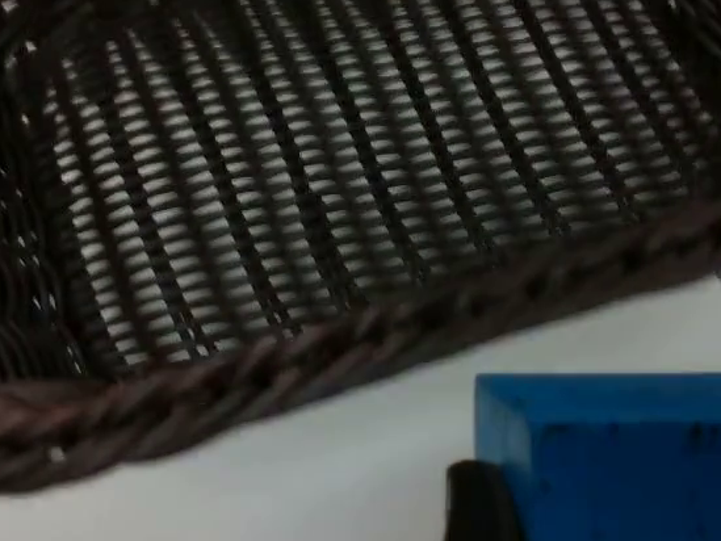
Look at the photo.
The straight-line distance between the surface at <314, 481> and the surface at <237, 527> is 4.9 cm.
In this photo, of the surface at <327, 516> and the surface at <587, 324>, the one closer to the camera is the surface at <327, 516>.
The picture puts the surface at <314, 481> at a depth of 44.8 cm.
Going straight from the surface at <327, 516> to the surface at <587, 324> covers 21.8 cm.
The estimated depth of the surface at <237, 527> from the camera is 42.8 cm.
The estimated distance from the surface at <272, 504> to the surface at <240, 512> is 1.7 cm.
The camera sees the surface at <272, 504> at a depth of 43.8 cm.
